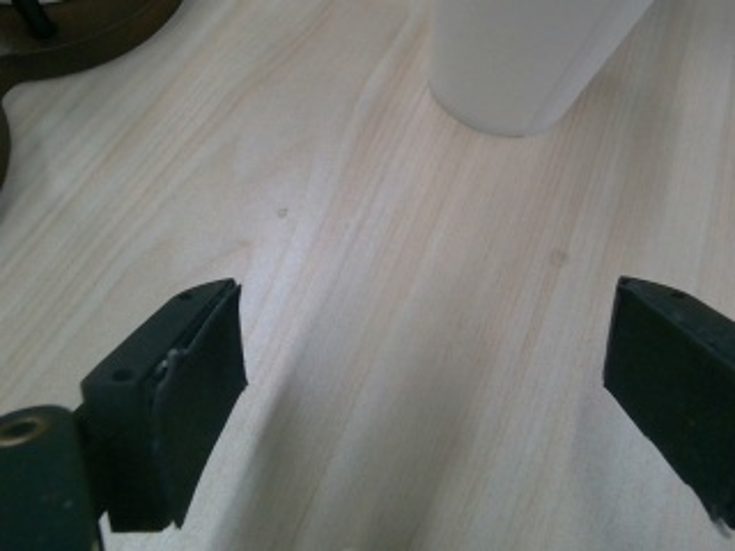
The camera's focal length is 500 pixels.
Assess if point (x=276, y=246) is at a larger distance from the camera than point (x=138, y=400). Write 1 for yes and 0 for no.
1
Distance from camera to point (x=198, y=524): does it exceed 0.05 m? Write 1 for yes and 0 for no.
1
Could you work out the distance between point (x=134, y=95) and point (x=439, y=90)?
About 0.102 m.
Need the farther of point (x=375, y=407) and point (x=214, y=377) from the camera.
point (x=375, y=407)
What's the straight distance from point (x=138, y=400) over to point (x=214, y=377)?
About 0.020 m, straight-line.
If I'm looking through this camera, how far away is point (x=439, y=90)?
Looks like 0.168 m.
